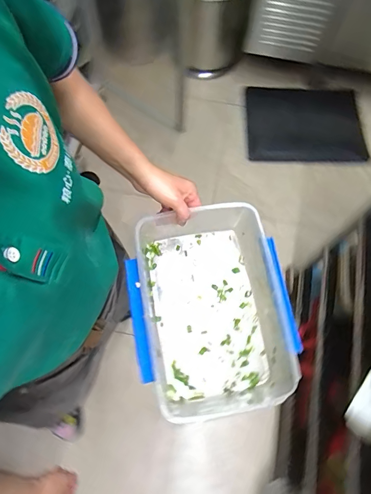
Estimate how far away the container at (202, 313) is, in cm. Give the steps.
Edge pixels: (198, 207), (239, 413)
Actual span ≈ 33.8 cm
Span in the image = √((239 - 198)² + (413 - 207)²) = 210 px
Focal length ≈ 360 px
Depth = focal length × actual span / span in the image = 360 × 33.8 / 210 = 57.9 cm
